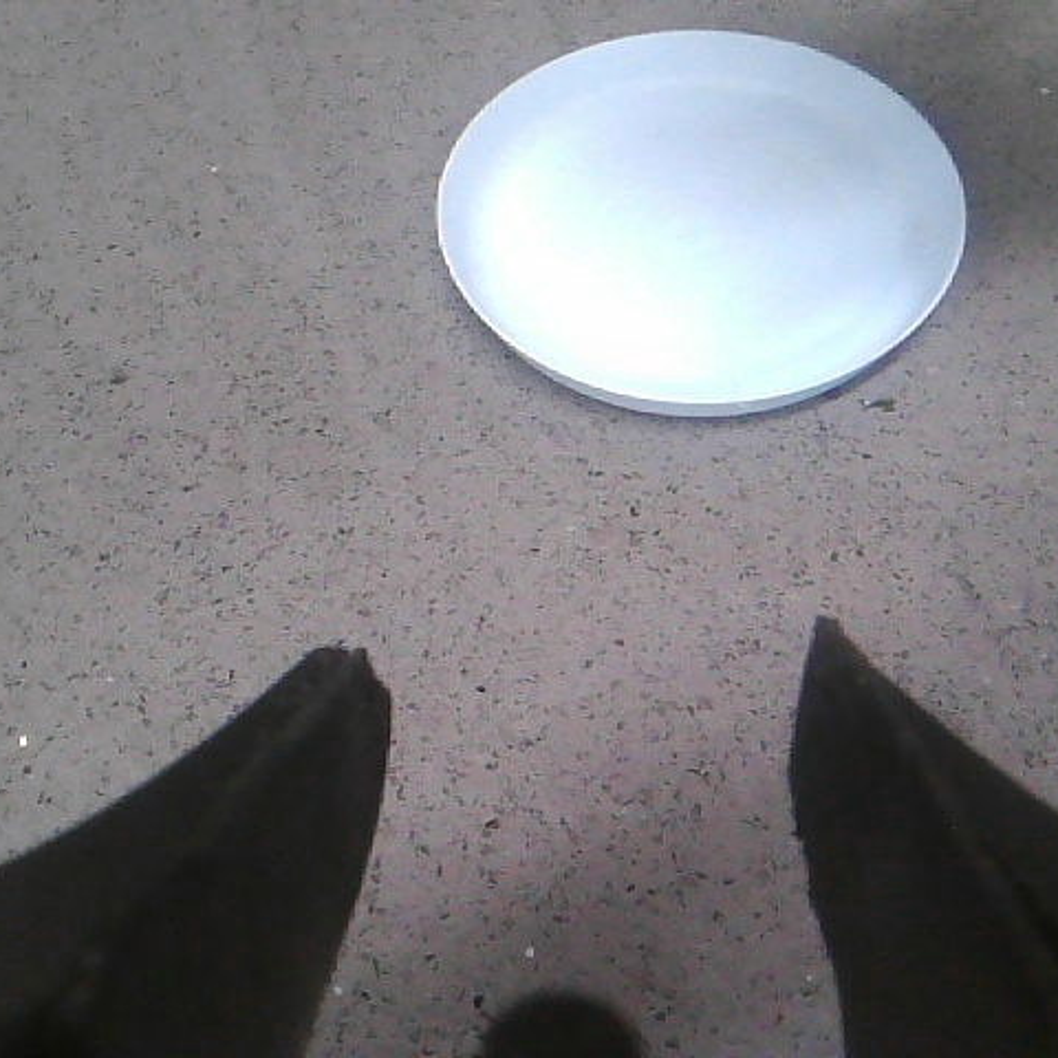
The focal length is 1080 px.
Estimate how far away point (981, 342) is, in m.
0.366
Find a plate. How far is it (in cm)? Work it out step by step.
Location: (699, 221)
Endpoints: (439, 223), (964, 223)
Size in the image = 964 - 439 = 525 px
True size: about 18.0 cm
Depth = focal length * true size / size in the image = 1080 * 18.0 / 525 = 37.0 cm
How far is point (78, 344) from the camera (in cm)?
37.9
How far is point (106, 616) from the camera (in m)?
0.321
